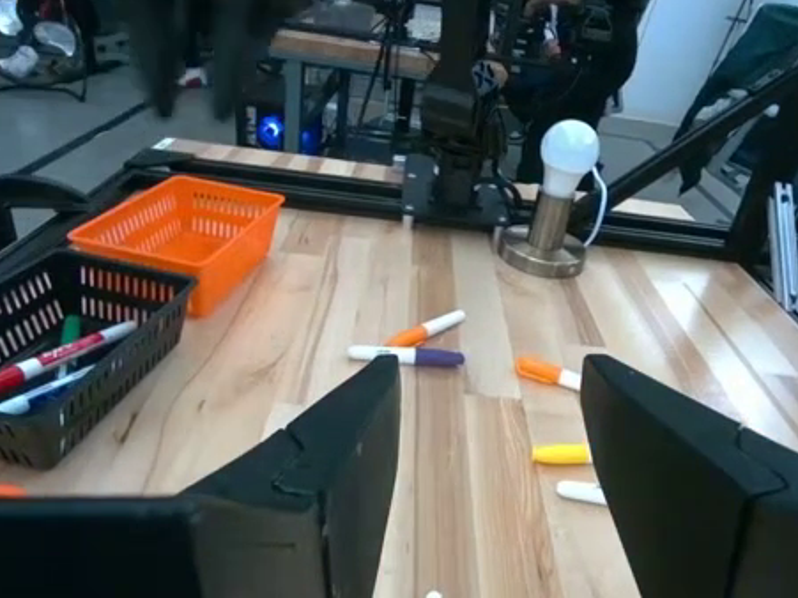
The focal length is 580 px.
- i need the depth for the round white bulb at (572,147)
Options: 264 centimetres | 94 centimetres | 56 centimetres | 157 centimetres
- 56 centimetres
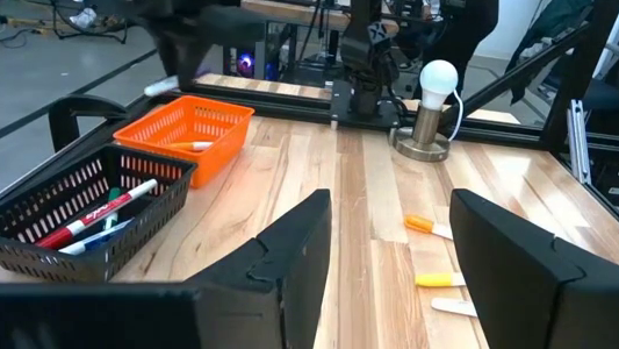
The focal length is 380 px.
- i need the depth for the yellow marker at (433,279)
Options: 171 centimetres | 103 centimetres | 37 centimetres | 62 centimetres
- 37 centimetres
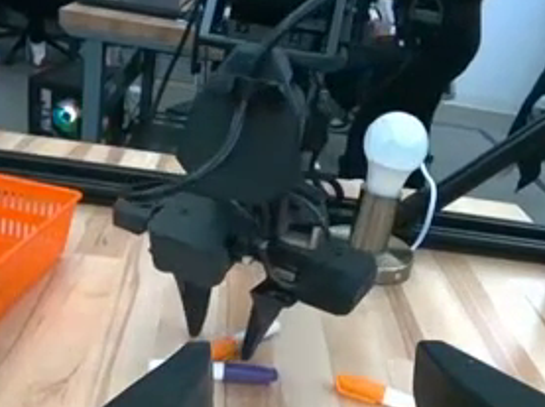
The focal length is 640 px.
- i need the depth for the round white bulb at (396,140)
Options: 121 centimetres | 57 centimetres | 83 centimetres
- 57 centimetres
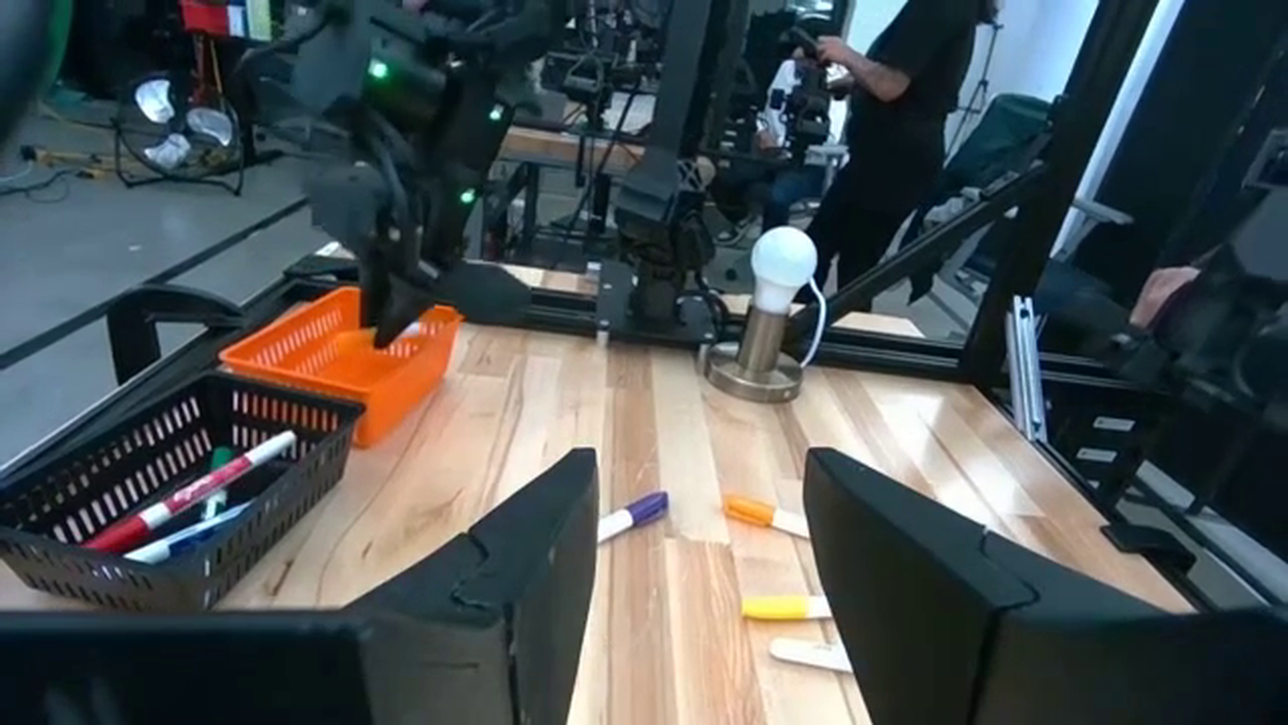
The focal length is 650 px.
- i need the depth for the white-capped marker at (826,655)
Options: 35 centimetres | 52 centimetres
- 35 centimetres
